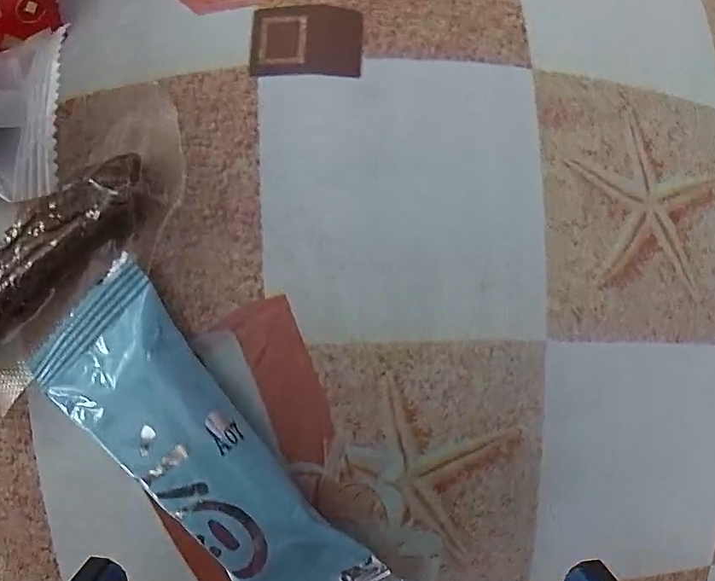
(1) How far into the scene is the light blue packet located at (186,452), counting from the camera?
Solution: about 14.8 cm
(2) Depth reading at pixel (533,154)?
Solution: about 16.8 cm
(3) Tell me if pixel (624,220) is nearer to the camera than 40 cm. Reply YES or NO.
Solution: YES
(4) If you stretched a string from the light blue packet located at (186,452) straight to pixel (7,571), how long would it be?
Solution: about 11.0 cm
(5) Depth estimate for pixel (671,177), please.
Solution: about 17.0 cm
